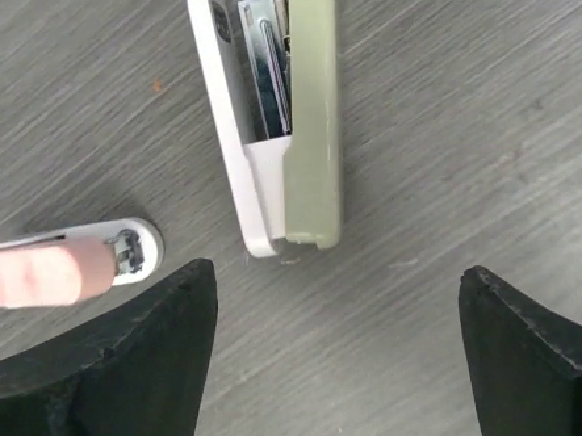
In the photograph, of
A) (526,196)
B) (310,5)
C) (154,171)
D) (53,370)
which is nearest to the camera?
(53,370)

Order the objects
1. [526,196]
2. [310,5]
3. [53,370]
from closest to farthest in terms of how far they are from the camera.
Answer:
[53,370]
[310,5]
[526,196]

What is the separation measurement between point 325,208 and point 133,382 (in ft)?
0.412

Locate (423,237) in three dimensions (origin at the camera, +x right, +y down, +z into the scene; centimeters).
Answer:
(5.5, 0.8, 23.2)

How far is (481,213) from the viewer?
22.7cm

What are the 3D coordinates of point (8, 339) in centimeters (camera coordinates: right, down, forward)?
(-12.6, 5.5, 26.9)

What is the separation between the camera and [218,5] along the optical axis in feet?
0.717

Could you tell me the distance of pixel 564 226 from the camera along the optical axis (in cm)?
22.2

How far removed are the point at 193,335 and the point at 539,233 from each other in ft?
0.514

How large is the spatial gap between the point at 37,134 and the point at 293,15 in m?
0.126

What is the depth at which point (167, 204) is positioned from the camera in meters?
0.248

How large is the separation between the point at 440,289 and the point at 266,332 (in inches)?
3.05

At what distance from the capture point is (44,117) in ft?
0.824

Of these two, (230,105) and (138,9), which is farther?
(138,9)

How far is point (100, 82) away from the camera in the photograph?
0.803 ft

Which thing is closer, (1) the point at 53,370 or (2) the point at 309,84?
(1) the point at 53,370

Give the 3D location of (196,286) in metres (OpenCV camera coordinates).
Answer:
(-0.021, 0.015, 0.130)

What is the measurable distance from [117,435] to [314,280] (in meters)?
0.159

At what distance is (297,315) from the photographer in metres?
0.246

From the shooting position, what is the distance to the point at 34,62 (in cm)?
24.8

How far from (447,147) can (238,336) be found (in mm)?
120

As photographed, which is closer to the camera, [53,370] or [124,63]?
[53,370]

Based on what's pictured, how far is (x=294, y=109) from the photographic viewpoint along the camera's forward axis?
0.205 m
